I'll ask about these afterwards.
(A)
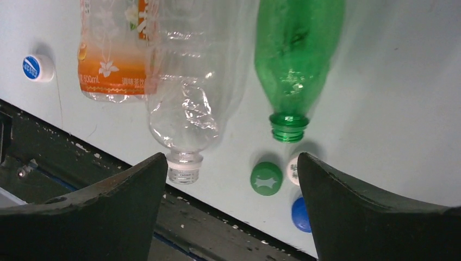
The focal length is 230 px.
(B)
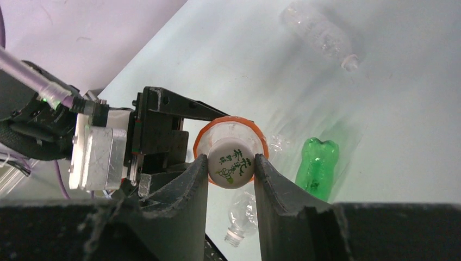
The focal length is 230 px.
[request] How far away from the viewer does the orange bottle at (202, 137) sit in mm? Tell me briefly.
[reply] Approximately 185 mm.
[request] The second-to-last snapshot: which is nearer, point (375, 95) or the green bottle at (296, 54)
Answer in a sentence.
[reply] The green bottle at (296, 54) is closer to the camera.
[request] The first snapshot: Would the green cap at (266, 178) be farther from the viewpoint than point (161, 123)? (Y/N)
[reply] Y
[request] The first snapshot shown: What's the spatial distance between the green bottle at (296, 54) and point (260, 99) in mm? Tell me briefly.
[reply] Around 59 mm, point to point.
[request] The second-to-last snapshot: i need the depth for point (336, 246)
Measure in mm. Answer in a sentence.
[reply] The depth is 94 mm.
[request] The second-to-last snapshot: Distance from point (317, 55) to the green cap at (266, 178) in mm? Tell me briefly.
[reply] Best guess: 112 mm.
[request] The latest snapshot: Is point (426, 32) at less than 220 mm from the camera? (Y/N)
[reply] N
